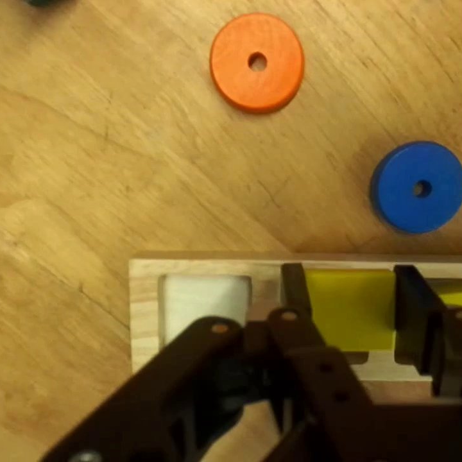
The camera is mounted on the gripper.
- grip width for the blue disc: 1.5 inches
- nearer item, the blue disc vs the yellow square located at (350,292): The yellow square
